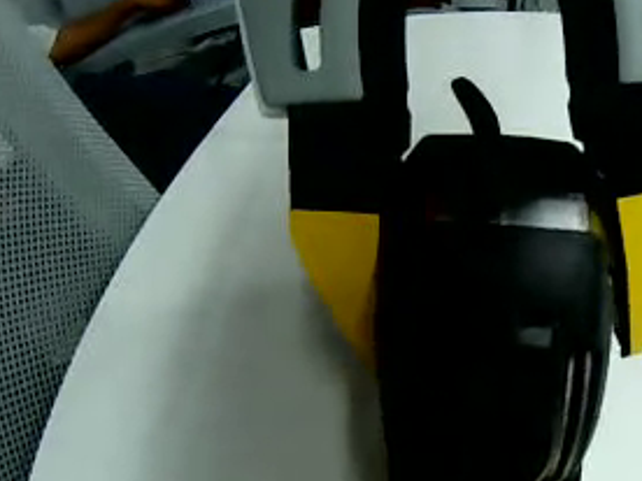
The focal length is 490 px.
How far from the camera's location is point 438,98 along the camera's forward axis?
297mm

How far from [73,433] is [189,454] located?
6.4 centimetres

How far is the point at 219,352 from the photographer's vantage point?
0.187 metres

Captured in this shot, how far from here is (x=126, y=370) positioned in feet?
0.638

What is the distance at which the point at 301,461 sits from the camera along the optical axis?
0.474 feet

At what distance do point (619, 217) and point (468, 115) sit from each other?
187mm

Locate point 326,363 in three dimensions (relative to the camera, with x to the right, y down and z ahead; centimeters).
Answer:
(0.1, 4.3, 17.0)

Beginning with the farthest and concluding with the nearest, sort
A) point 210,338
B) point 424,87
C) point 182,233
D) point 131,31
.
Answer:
1. point 131,31
2. point 424,87
3. point 182,233
4. point 210,338

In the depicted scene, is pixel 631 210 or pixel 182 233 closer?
pixel 631 210

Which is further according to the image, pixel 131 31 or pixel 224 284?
pixel 131 31

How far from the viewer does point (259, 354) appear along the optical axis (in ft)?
0.593

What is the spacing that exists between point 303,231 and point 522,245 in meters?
0.049

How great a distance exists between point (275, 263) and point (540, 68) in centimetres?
23.4

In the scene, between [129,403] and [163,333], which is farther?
[163,333]

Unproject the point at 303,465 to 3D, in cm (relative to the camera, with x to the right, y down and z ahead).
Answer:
(-0.9, 6.9, 14.3)

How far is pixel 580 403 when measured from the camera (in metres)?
0.073

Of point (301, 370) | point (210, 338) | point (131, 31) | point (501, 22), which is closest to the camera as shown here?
point (301, 370)

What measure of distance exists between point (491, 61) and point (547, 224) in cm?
29.2

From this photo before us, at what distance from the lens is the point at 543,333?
0.241 ft

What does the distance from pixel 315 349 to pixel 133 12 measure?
45.72 inches

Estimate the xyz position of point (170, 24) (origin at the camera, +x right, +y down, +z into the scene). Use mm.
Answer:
(-361, -471, 981)

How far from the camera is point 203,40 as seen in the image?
1.578 m

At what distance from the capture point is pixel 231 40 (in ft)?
4.893
